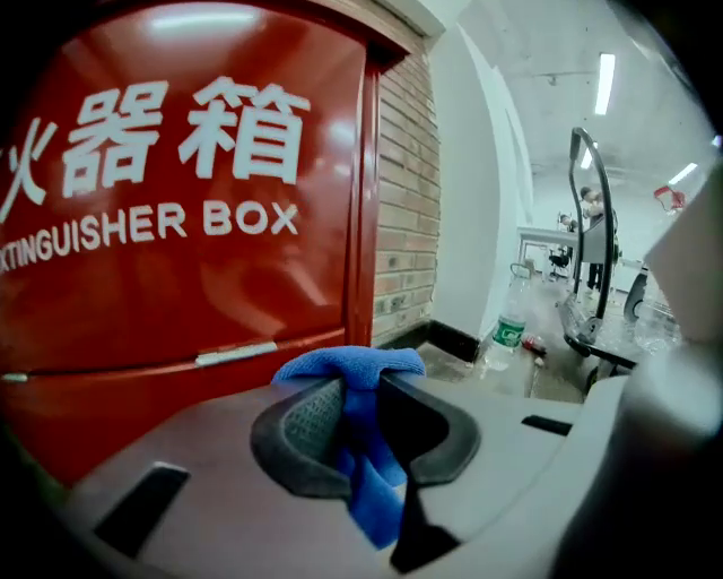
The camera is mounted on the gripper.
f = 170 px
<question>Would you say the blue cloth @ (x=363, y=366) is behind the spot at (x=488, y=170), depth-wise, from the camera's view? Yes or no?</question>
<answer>no</answer>
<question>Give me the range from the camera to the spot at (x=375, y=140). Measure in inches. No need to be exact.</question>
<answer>Around 13 inches.</answer>
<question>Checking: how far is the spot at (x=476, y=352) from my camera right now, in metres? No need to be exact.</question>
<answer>0.47 metres from the camera.</answer>
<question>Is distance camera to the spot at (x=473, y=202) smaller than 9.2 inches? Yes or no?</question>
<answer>no</answer>
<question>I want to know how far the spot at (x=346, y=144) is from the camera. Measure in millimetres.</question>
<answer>Close to 286 millimetres.</answer>
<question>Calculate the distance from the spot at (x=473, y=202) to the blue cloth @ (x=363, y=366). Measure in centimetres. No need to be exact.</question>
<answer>60 centimetres or so.</answer>
